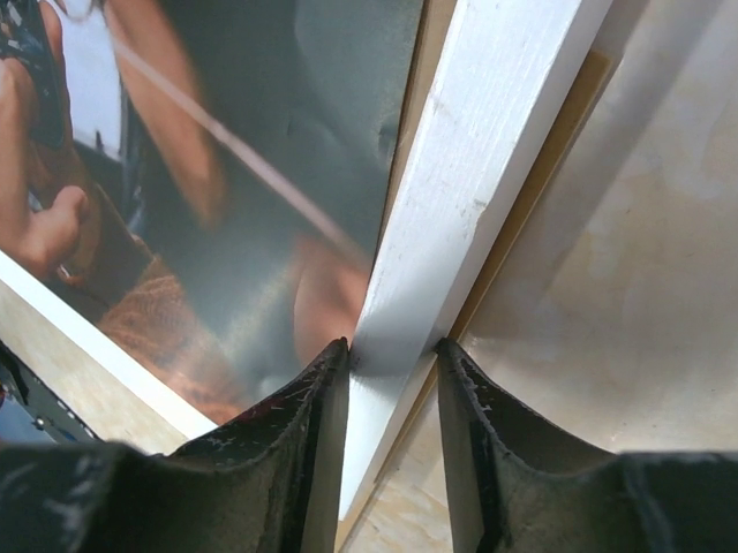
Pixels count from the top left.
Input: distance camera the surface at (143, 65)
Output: 18.6 centimeters
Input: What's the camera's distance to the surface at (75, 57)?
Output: 21.0 centimeters
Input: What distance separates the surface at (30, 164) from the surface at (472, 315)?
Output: 24.5 centimeters
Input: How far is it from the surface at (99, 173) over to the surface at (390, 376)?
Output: 17.0 centimeters
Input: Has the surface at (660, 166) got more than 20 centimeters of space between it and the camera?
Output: nope
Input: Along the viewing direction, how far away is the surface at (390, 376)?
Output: 15.1 centimeters
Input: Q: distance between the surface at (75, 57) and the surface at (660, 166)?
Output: 22.0 centimeters
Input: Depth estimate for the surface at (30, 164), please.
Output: 26.6 centimeters
